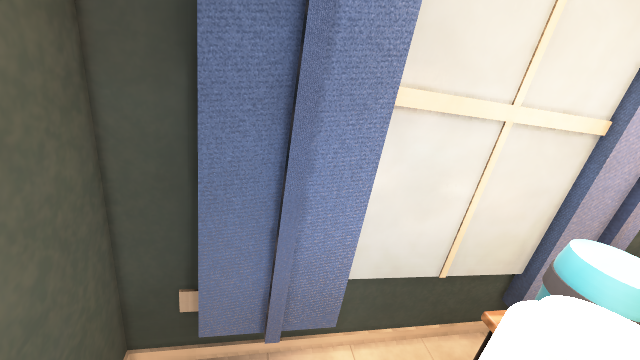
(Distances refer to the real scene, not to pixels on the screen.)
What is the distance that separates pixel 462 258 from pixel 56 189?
5.864ft

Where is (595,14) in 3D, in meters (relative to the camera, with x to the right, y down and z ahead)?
(1.107, -0.665, 1.150)

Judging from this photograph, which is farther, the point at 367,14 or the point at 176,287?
the point at 176,287

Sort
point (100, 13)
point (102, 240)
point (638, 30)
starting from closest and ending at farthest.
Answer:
point (100, 13) < point (102, 240) < point (638, 30)

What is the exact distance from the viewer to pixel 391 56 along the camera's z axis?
0.97 metres

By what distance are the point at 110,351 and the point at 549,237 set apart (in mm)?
2293

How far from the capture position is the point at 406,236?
4.744 feet

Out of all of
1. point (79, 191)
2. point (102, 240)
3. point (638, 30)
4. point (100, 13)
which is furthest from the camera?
point (638, 30)

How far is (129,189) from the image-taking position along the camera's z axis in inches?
42.97

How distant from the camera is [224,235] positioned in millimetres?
1127

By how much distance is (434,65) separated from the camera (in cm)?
109.8

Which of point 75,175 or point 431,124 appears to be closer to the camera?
point 75,175

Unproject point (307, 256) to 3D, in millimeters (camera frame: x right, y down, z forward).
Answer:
(-55, 337, 1262)

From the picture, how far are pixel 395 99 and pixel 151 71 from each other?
83.7 cm

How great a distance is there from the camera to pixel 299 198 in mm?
1059

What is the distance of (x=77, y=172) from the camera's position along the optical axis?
899 millimetres

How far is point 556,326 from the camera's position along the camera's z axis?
56.5 cm

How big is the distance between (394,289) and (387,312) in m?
0.19

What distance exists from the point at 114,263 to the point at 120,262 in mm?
23

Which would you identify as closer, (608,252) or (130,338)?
(608,252)

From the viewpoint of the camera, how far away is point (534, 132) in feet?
4.39

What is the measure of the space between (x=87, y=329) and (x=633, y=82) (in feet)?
8.23

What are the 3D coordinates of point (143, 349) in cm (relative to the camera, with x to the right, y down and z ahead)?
(-89.0, 85.5, 144.3)
